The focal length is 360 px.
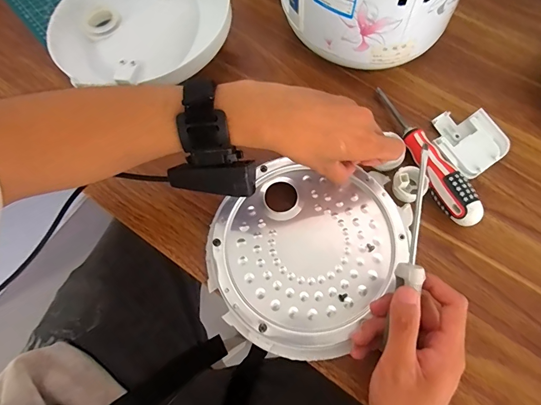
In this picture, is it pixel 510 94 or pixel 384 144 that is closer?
pixel 384 144

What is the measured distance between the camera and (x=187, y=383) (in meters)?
0.47

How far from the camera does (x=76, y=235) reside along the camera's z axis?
1.17 meters

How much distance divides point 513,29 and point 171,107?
475mm

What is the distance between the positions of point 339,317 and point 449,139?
0.23 metres

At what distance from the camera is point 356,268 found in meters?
0.34

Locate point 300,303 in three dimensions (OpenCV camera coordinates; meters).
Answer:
(0.028, 0.092, 0.334)

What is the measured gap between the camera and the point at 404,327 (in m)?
0.26

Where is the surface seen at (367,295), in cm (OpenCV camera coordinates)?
(9.0, 8.6, 33.1)

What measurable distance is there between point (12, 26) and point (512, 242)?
2.318 ft

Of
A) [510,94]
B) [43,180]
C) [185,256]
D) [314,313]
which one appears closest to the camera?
[43,180]

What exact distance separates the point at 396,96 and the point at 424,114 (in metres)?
0.04

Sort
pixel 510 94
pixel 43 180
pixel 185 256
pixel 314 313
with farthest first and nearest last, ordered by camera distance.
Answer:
1. pixel 510 94
2. pixel 185 256
3. pixel 314 313
4. pixel 43 180

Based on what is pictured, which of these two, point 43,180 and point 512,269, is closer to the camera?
point 43,180

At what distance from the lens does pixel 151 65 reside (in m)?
0.41

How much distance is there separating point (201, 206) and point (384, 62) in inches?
10.14

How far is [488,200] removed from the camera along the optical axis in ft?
1.21

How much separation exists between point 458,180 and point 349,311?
0.542 feet

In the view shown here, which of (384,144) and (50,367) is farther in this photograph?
(50,367)

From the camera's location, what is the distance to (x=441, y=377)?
25.3 centimetres

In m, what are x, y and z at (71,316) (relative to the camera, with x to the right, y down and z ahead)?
(-0.260, 0.149, 0.504)

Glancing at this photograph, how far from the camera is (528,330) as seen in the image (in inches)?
12.73

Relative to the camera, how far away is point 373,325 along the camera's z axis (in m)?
0.30
